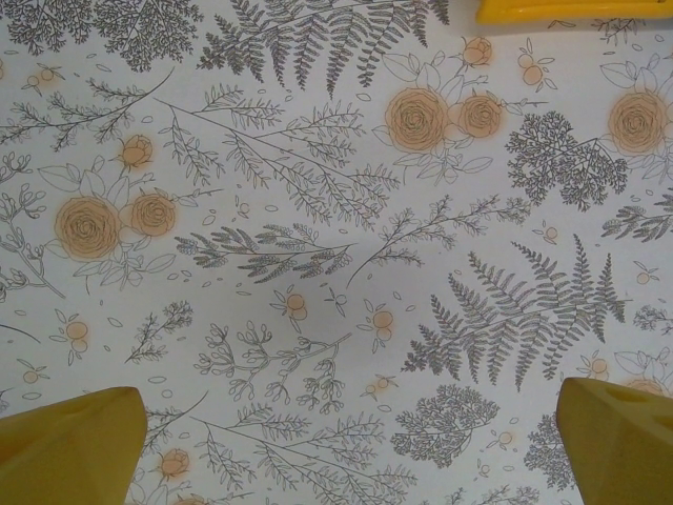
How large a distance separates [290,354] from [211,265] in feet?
0.250

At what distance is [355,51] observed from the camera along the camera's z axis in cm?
25.2

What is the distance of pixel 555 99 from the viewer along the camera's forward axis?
26.3 cm

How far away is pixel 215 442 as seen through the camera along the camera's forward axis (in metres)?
0.270

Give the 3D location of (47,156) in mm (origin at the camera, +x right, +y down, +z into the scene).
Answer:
(-178, -59, 247)

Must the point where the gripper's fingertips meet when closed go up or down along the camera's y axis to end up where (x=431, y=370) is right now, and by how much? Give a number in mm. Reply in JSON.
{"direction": "down", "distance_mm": 44}

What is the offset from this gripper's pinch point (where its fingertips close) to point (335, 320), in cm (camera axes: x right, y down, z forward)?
(-0.5, 0.9, 17.3)

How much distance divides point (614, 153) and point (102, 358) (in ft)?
1.180

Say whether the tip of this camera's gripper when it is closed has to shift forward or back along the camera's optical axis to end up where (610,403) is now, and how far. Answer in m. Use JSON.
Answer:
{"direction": "back", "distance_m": 0.018}

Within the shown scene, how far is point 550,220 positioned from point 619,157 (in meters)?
0.062

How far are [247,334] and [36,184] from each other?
159mm

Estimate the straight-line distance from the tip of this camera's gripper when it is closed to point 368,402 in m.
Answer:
0.192

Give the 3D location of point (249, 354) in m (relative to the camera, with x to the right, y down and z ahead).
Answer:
(-0.059, 0.065, 0.266)

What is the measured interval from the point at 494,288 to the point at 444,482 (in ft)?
0.457

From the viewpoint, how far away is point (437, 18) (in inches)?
9.99

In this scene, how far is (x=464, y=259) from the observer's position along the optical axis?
26.8 cm

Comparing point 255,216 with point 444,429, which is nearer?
point 255,216

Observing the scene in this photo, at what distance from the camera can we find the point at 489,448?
0.282 meters

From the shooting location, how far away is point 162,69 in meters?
0.247

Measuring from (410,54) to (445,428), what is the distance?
9.72 inches

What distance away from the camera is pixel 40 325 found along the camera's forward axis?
25.6 cm

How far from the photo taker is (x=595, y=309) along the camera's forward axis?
10.91 inches

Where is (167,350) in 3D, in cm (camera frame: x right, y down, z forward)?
(-11.1, 6.3, 26.2)

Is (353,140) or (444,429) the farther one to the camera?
(444,429)

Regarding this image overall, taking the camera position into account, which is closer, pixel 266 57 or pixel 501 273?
pixel 266 57
